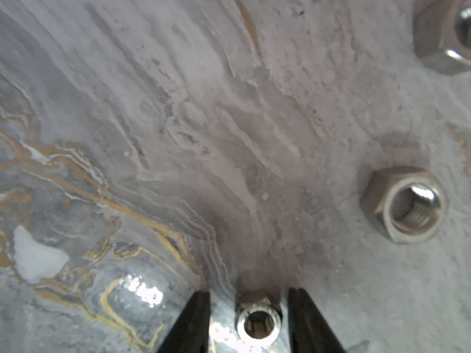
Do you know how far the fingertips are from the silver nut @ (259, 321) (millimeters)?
10
